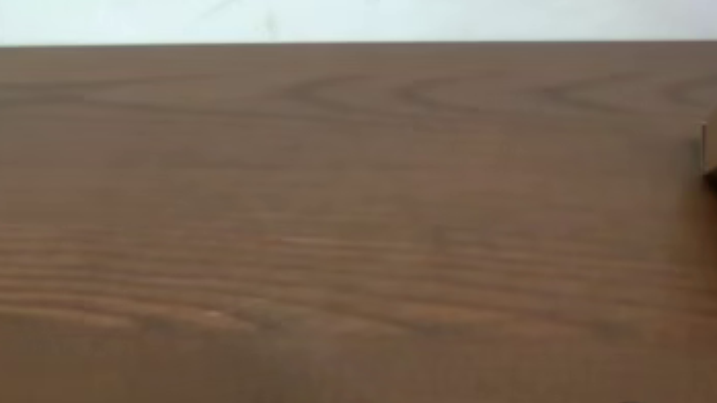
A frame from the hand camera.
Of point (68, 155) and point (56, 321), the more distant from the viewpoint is point (68, 155).
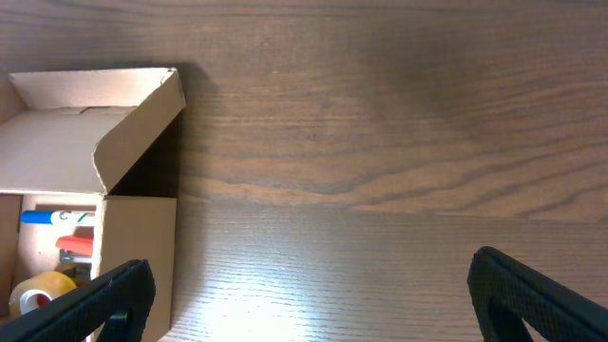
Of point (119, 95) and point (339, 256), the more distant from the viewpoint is point (119, 95).
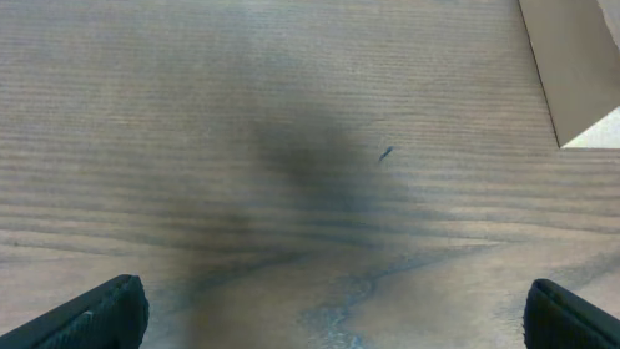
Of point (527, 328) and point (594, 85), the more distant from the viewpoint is point (594, 85).
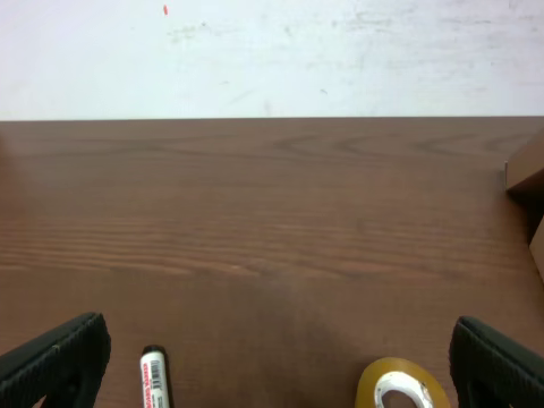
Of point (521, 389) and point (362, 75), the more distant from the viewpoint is point (362, 75).
